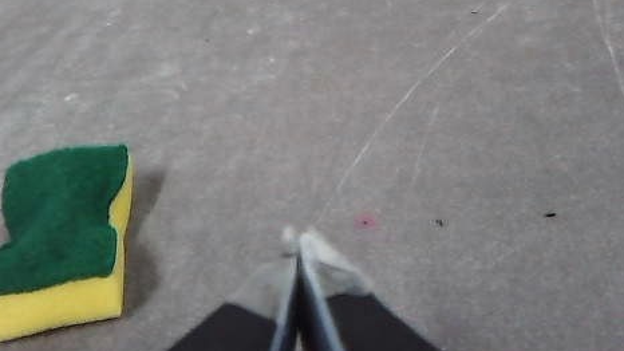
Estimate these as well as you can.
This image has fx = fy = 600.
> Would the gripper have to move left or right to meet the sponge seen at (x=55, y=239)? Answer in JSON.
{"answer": "left"}
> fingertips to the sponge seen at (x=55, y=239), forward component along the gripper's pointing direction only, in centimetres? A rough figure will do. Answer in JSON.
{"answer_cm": 13}
